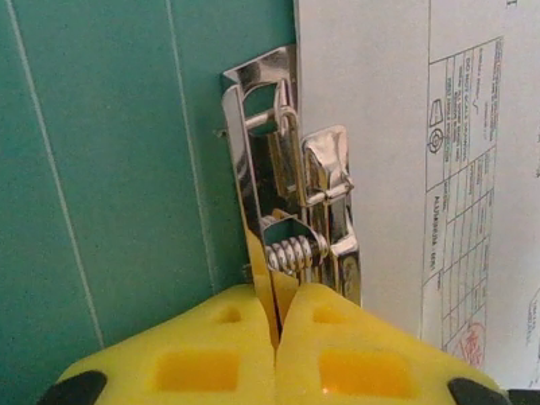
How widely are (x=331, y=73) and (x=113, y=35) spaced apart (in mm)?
38

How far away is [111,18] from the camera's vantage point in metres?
0.060

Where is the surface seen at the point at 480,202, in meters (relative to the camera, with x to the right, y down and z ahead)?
(0.053, 0.000, 0.132)

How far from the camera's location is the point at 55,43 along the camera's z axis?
57 mm

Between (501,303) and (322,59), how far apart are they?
0.112m

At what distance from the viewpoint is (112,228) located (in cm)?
6.8

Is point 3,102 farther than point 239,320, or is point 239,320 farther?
point 239,320

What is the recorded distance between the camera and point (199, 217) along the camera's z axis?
0.251ft

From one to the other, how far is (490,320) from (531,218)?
0.033 meters

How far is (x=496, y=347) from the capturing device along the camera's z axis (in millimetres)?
168

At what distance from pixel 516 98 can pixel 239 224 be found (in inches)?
3.49

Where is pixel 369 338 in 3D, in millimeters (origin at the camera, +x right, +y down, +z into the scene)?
(14, 19, 75)

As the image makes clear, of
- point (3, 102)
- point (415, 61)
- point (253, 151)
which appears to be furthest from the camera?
point (415, 61)

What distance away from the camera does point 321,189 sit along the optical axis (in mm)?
88

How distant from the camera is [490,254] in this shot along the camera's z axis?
14.5cm

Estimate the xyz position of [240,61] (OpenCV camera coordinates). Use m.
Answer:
(-0.004, -0.020, 0.073)

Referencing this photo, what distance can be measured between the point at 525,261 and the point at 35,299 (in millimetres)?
147

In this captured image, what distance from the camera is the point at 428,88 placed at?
0.105 metres

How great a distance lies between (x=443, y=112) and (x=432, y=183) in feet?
0.051

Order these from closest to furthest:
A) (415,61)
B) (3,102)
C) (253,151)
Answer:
(3,102)
(253,151)
(415,61)

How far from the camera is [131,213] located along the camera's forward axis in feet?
0.226

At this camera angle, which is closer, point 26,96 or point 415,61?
point 26,96

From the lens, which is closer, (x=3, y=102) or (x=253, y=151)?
(x=3, y=102)
